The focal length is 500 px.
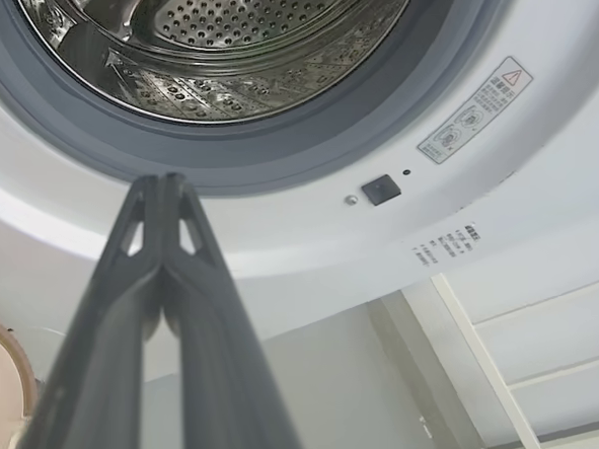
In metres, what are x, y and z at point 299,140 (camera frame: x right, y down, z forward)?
(0.000, -0.063, 0.385)

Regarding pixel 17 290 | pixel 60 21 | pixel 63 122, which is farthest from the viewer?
pixel 60 21

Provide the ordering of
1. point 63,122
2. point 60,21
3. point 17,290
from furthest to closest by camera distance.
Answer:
point 60,21 → point 17,290 → point 63,122

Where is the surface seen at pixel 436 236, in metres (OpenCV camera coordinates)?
(0.100, 0.008, 0.421)

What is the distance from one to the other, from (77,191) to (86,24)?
35.9cm

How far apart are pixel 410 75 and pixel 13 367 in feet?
1.332

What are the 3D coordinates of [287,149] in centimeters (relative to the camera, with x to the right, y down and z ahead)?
(-0.9, -5.7, 38.5)

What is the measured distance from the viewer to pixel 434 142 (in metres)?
0.380

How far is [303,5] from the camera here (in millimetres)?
686

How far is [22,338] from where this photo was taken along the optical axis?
488mm

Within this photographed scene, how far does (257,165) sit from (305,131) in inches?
1.76

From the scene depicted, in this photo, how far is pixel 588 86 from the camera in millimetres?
341

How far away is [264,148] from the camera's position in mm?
393

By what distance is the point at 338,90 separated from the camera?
390 mm

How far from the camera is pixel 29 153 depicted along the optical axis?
34.7 centimetres

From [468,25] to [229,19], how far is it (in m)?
0.447

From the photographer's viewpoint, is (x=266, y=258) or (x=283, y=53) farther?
(x=283, y=53)

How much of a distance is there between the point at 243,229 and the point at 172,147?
9.2 centimetres

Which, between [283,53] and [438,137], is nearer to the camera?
[438,137]

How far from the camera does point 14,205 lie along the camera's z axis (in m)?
0.371

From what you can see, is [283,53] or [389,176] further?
[283,53]

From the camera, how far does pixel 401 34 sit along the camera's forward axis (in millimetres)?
355
